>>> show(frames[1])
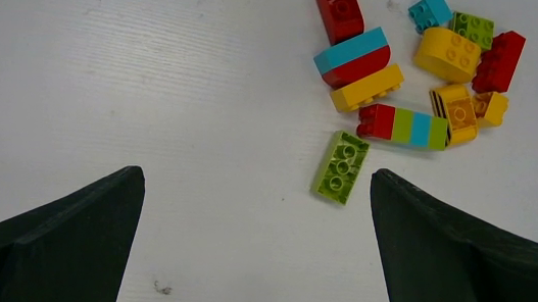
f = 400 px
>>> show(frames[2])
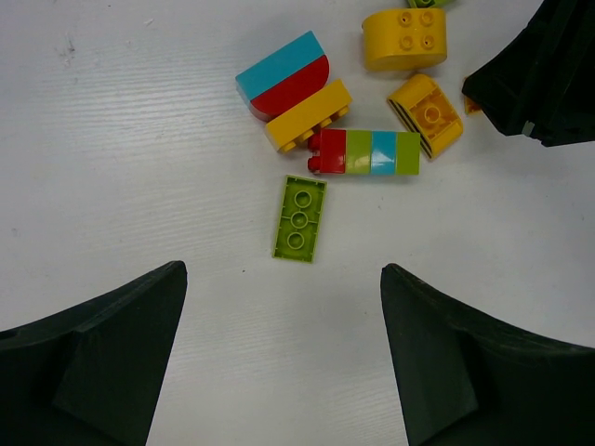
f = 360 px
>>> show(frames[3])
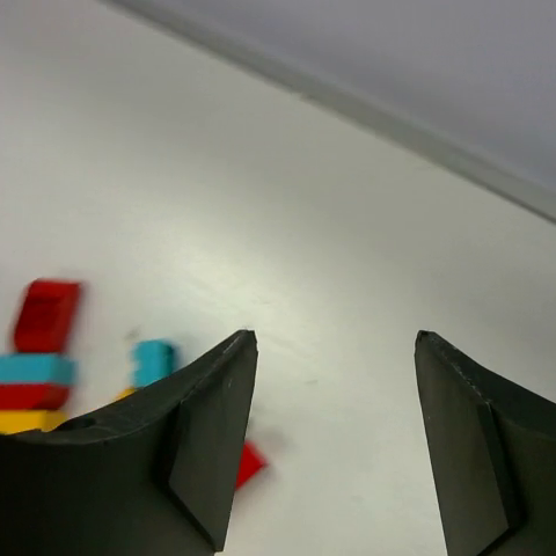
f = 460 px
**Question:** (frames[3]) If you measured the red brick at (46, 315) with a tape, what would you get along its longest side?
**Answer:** 5.5 centimetres

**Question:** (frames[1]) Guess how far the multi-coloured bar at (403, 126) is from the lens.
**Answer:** 37.2 centimetres

